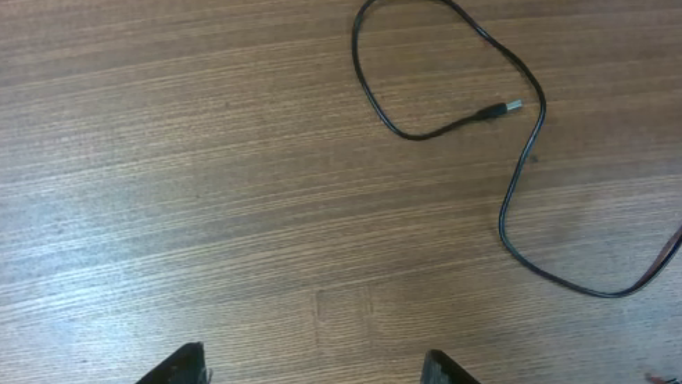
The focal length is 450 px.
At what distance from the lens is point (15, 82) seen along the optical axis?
31.3 cm

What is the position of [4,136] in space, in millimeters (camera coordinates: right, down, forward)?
(-237, -39, 305)

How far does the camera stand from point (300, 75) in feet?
1.091

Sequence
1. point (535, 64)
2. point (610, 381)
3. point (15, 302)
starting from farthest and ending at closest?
point (535, 64)
point (610, 381)
point (15, 302)

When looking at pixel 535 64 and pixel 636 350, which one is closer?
pixel 636 350

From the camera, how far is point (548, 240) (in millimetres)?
324

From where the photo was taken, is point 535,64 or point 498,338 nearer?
point 498,338

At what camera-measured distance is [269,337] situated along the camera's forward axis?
0.293 meters

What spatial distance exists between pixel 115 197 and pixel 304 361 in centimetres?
17.1

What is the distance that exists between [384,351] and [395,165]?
0.128 m

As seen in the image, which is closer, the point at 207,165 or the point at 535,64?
the point at 207,165

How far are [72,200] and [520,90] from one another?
332 millimetres

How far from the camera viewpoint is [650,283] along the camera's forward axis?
324mm

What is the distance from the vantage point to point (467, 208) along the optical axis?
32.3cm

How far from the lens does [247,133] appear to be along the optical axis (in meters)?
0.320

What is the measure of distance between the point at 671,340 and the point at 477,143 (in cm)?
19.1

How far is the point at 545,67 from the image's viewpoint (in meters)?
0.351

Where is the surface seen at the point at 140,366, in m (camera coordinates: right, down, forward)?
(-0.131, 0.114, 0.283)

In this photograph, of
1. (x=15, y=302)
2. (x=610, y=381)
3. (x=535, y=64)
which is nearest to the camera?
(x=15, y=302)

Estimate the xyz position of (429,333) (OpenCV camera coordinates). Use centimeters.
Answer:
(5.9, 9.6, 30.3)

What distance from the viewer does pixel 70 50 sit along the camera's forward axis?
12.66 inches

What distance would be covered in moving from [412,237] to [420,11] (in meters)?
0.173

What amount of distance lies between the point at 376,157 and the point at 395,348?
13.3 centimetres
